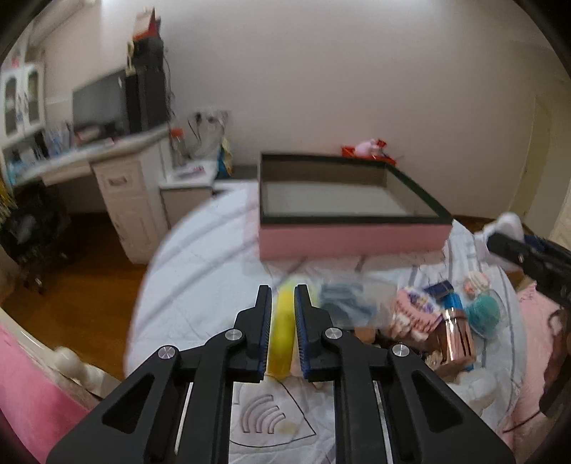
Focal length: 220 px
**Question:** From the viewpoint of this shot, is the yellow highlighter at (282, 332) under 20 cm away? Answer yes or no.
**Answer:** yes

